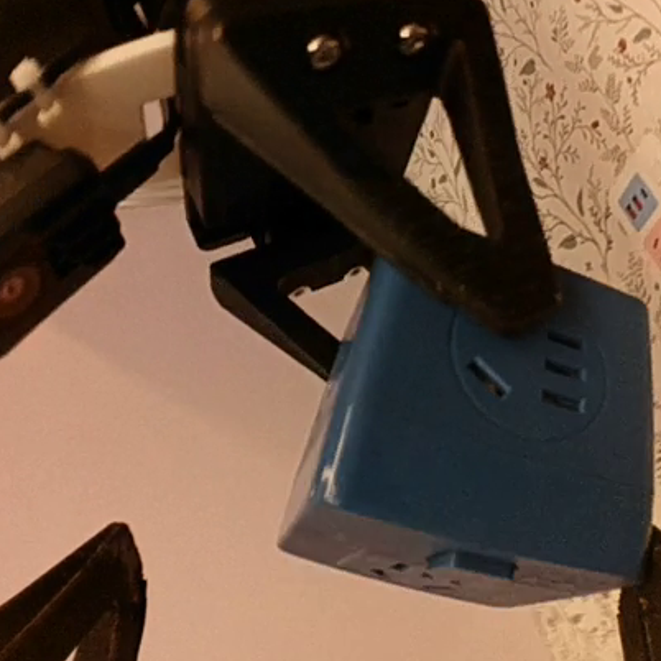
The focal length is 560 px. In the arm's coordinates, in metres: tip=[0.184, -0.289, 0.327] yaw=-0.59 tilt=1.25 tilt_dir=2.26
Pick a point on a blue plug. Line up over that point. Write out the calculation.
Blue plug: pixel (476, 469)
Where the gripper would land: (380, 566)
Gap right in the image ≈ 0.014 m
Gap up in the image ≈ 0.025 m
Image right, in the arm's axes = (cos(yaw), sin(yaw)) = (cos(-0.59), sin(-0.59)) = (0.831, -0.556)
Image up, in the arm's axes = (-sin(yaw), cos(yaw)) = (0.556, 0.831)
Move = gap right · image right + gap up · image up = 0.014 · (0.831, -0.556) + 0.025 · (0.556, 0.831) = (0.026, 0.013) m
Goal = tip + move = (0.184, -0.289) + (0.026, 0.013) = (0.210, -0.276) m
Length of the move = √(0.026² + 0.013²) = 0.029 m
Lined up before moving (within 0.02 m)? 0.029 ≥ 0.02, so no
